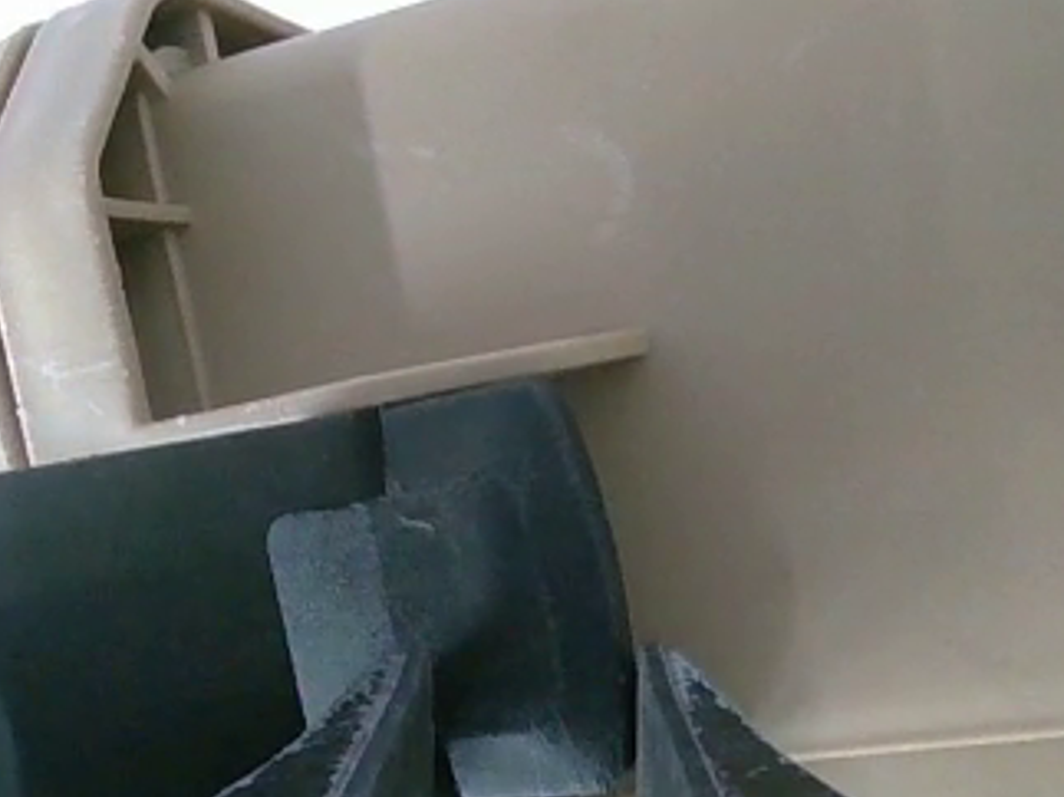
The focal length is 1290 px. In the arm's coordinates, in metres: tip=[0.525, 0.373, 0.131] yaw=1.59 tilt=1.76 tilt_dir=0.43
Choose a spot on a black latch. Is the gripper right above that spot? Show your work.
Black latch: at (485, 541)
Spot straight below the gripper: (538, 673)
Offset right in the image ≈ -0.008 m
Offset up in the image ≈ -0.014 m (measured parallel to the ground, though from here the point appears above the landing spot)
Image right, in the arm's axes = (cos(yaw), sin(yaw)) = (cos(1.59), sin(1.59)) = (-0.019, 1.000)
Image up, in the arm's axes = (-sin(yaw), cos(yaw)) = (-1.000, -0.019)
Move = offset right × image right + offset up × image up = -0.008 × (-0.019, 1.000) + (-0.014) × (-1.000, -0.019) = (0.014, -0.008) m
Goal = tip + move = (0.525, 0.373) + (0.014, -0.008) = (0.539, 0.365) m
Length of the move = √(0.014² + (-0.008)²) = 0.016 m
Lined up (within 0.02 m)? 0.016 < 0.02, so yes
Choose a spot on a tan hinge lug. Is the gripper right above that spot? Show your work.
Tan hinge lug: at (90, 222)
Spot straight below the gripper: (538, 673)
Offset right in the image ≈ -0.025 m
Offset up in the image ≈ -0.058 m (measured parallel to the ground, though from here the point appears above the landing spot)
Image right, in the arm's axes = (cos(yaw), sin(yaw)) = (cos(1.59), sin(1.59)) = (-0.019, 1.000)
Image up, in the arm's axes = (-sin(yaw), cos(yaw)) = (-1.000, -0.019)
Move = offset right × image right + offset up × image up = -0.025 × (-0.019, 1.000) + (-0.058) × (-1.000, -0.019) = (0.058, -0.024) m
Goal = tip + move = (0.525, 0.373) + (0.058, -0.024) = (0.583, 0.349) m
Length of the move = √(0.058² + (-0.024)²) = 0.063 m
Lined up (within 0.02 m)? 0.063 ≥ 0.02, so no
